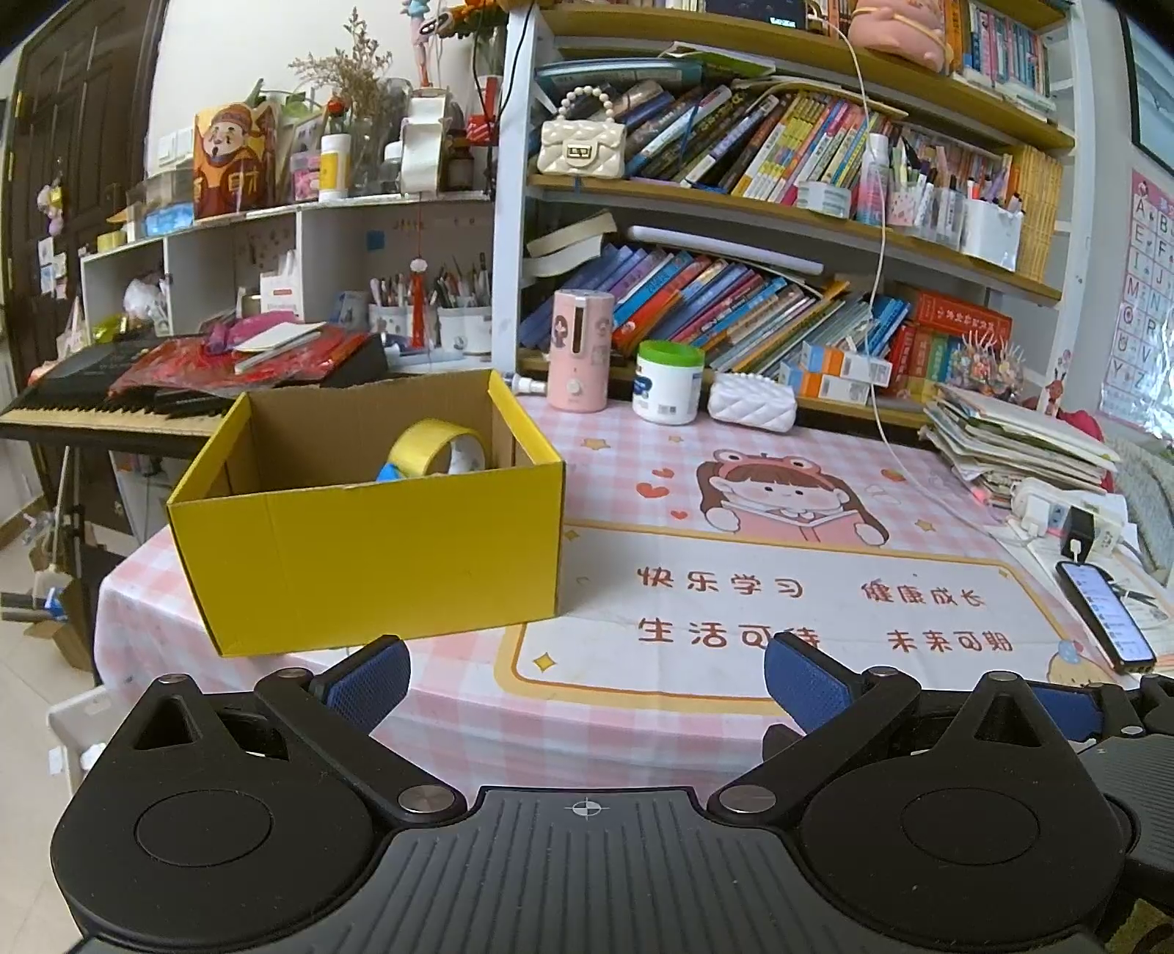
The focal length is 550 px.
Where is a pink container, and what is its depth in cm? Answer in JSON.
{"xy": [580, 329], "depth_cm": 69.5}
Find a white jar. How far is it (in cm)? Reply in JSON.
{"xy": [666, 389], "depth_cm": 71.0}
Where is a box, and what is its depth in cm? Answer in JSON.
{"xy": [299, 555], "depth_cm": 28.4}
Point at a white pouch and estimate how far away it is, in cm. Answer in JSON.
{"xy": [577, 147], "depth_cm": 65.5}
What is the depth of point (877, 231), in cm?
66.0
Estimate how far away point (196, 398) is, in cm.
61.6
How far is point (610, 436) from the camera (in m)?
0.682
